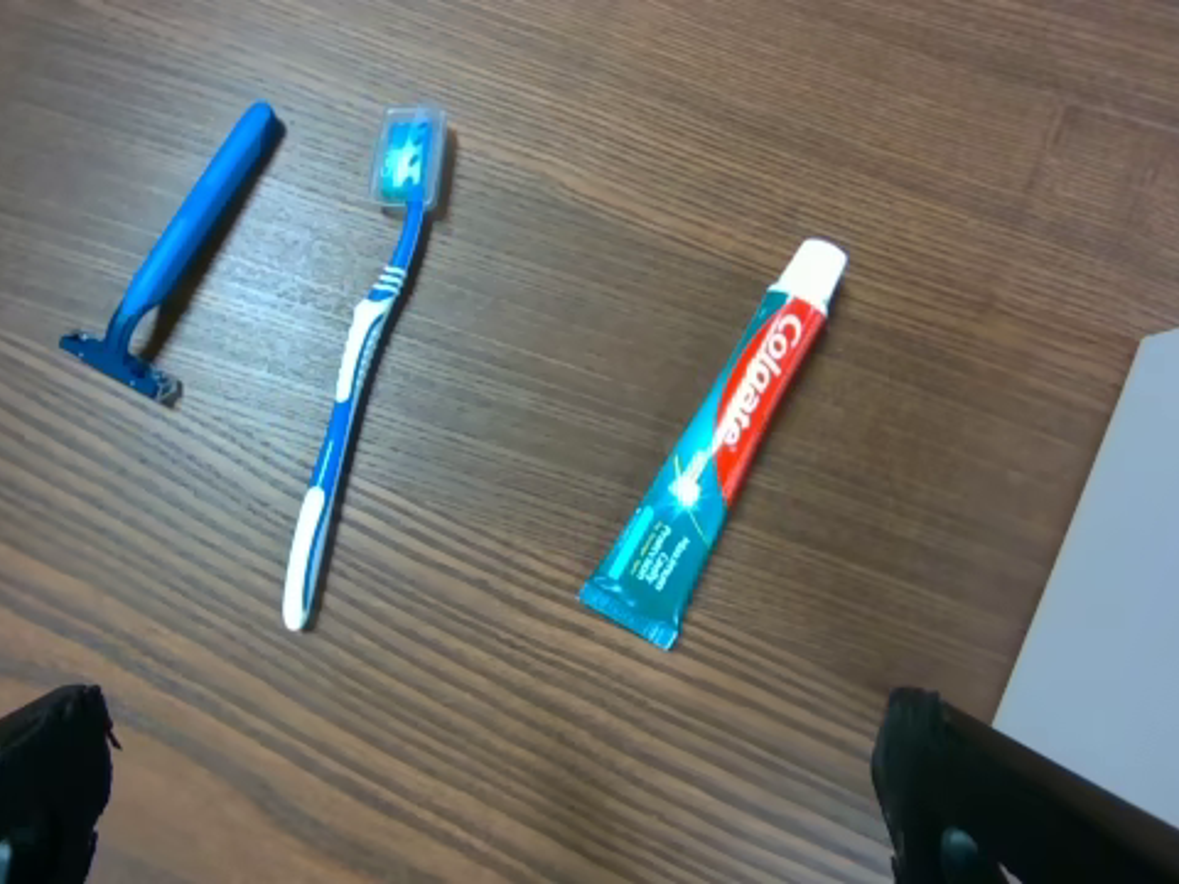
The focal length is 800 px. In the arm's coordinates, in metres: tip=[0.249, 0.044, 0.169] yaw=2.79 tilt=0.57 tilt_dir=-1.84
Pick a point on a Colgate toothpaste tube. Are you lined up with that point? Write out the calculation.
Colgate toothpaste tube: at (723, 443)
Where the gripper would land: (519, 602)
Error right in the picture ≈ 0.065 m
Error up in the picture ≈ 0.054 m
Picture right, in the arm's axes = (cos(yaw), sin(yaw)) = (cos(2.79), sin(2.79)) = (-0.939, 0.344)
Picture up, in the arm's axes = (-sin(yaw), cos(yaw)) = (-0.344, -0.939)
Move = error right * picture right + error up * picture up = 0.065 * (-0.939, 0.344) + 0.054 * (-0.344, -0.939) = (-0.080, -0.028) m
New position = tip + move = (0.249, 0.044) + (-0.080, -0.028) = (0.169, 0.016) m
Length of the move = sqrt((-0.080)^2 + (-0.028)^2) = 0.085 m
Lined up (within 0.02 m)? 0.085 >= 0.02, so no
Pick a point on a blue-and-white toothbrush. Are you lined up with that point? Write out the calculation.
Blue-and-white toothbrush: at (359, 369)
Where the gripper would land: (519, 602)
Error right in the picture ≈ -0.057 m
Error up in the picture ≈ 0.079 m
Picture right, in the arm's axes = (cos(yaw), sin(yaw)) = (cos(2.79), sin(2.79)) = (-0.939, 0.344)
Picture up, in the arm's axes = (-sin(yaw), cos(yaw)) = (-0.344, -0.939)
Move = error right * picture right + error up * picture up = -0.057 * (-0.939, 0.344) + 0.079 * (-0.344, -0.939) = (0.026, -0.094) m
New position = tip + move = (0.249, 0.044) + (0.026, -0.094) = (0.275, -0.050) m
Length of the move = sqrt(0.026^2 + (-0.094)^2) = 0.098 m
Lined up (within 0.02 m)? 0.098 >= 0.02, so no
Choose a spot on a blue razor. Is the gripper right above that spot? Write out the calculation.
Blue razor: at (182, 241)
Where the gripper would land: (519, 602)
Error right in the picture ≈ -0.119 m
Error up in the picture ≈ 0.123 m
Picture right, in the arm's axes = (cos(yaw), sin(yaw)) = (cos(2.79), sin(2.79)) = (-0.939, 0.344)
Picture up, in the arm's axes = (-sin(yaw), cos(yaw)) = (-0.344, -0.939)
Move = error right * picture right + error up * picture up = -0.119 * (-0.939, 0.344) + 0.123 * (-0.344, -0.939) = (0.069, -0.156) m
New position = tip + move = (0.249, 0.044) + (0.069, -0.156) = (0.318, -0.112) m
Length of the move = sqrt(0.069^2 + (-0.156)^2) = 0.171 m
Lined up (within 0.02 m)? 0.171 >= 0.02, so no
